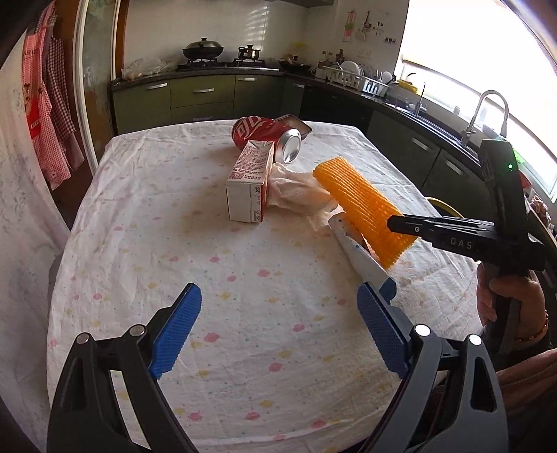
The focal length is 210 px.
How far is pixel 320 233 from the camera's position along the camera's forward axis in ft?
0.794

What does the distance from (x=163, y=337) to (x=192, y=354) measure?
86mm

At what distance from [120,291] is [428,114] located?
163.3 cm

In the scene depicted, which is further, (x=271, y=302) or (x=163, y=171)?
(x=163, y=171)

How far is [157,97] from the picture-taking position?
1.051 m

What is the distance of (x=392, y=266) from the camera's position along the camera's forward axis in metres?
0.222

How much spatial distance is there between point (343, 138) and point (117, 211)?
1.588 feet

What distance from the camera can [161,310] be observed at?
8.1cm

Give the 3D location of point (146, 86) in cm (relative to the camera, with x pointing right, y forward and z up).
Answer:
(-83.6, 95.2, 92.0)

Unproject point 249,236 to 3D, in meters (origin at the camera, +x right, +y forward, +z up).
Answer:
(-0.028, 0.224, -0.007)

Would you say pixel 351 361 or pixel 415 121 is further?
pixel 415 121

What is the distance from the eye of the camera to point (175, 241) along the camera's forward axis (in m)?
0.205

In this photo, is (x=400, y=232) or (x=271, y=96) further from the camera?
(x=271, y=96)

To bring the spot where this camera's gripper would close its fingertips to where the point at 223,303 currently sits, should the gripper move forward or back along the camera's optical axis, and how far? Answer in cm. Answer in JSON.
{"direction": "forward", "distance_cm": 3.7}

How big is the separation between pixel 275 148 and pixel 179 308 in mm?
266

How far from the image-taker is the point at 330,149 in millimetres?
424

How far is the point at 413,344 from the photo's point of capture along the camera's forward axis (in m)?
0.060

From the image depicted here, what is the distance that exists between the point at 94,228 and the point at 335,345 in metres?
0.291

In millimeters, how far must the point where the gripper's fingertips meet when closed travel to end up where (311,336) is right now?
65

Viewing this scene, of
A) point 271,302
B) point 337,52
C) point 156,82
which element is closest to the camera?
point 271,302

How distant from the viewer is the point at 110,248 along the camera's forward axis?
18.1cm

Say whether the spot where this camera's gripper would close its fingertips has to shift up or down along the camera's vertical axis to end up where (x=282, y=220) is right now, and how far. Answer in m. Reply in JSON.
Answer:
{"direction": "up", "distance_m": 0.046}

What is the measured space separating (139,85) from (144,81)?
0.145 feet

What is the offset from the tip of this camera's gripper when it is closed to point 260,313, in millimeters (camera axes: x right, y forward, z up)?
(-12, 36, -34)

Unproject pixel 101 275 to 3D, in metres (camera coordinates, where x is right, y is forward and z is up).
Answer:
(-0.174, 0.158, -0.045)

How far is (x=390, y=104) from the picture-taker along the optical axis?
2.974 feet

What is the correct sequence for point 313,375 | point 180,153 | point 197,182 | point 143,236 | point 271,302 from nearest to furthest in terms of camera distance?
point 313,375 < point 271,302 < point 143,236 < point 197,182 < point 180,153
